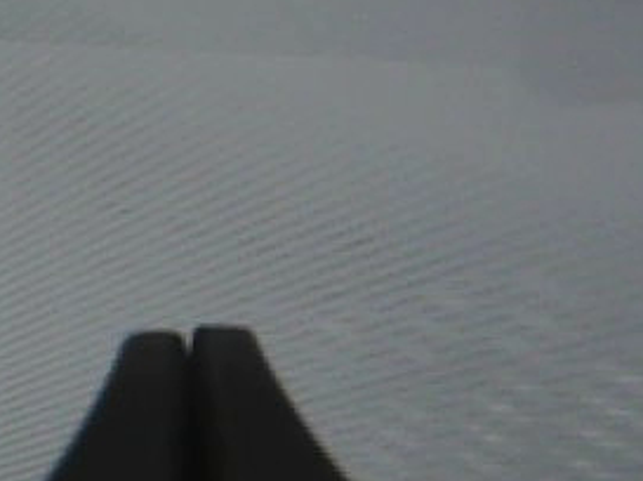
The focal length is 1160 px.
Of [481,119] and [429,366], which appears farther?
[429,366]

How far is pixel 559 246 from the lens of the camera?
157 millimetres

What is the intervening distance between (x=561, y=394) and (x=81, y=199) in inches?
3.34

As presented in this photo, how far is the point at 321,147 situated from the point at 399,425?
46 mm

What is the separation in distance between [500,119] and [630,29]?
20mm

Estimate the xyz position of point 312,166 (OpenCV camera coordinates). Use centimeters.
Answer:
(-0.1, -1.1, 17.1)

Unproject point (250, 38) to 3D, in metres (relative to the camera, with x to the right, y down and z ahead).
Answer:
(-0.010, -0.029, 0.166)

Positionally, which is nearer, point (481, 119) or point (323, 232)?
point (481, 119)

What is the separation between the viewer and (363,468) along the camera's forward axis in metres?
0.193

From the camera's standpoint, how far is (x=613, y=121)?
14.6cm

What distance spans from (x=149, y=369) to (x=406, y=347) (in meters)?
0.075

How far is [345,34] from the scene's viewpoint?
0.159 meters

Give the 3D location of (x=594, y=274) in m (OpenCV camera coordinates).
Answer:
(0.035, 0.004, 0.157)

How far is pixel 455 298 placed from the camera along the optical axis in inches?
6.64

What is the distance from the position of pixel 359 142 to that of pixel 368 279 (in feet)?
0.072

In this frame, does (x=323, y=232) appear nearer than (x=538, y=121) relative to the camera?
No

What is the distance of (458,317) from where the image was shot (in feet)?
0.558

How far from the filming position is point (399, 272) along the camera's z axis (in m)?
0.172

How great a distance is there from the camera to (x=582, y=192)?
0.152 meters

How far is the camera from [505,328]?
6.57 inches
